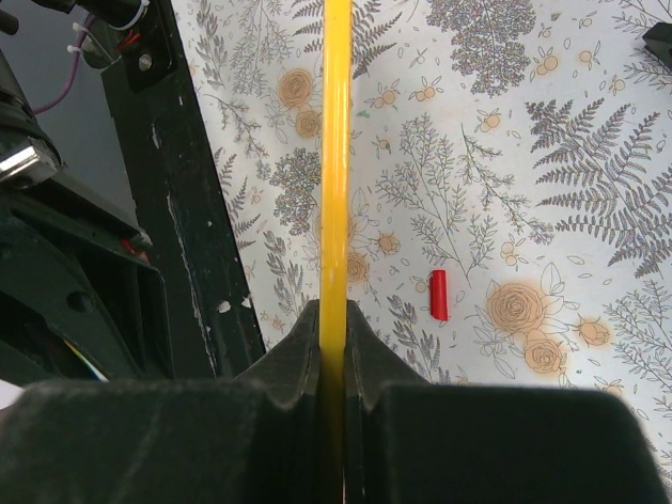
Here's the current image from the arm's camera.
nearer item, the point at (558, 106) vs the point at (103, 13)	the point at (558, 106)
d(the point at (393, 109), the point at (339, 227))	0.30 m
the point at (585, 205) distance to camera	0.31 m
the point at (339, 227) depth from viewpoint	0.10 m
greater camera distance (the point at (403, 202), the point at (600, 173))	the point at (403, 202)
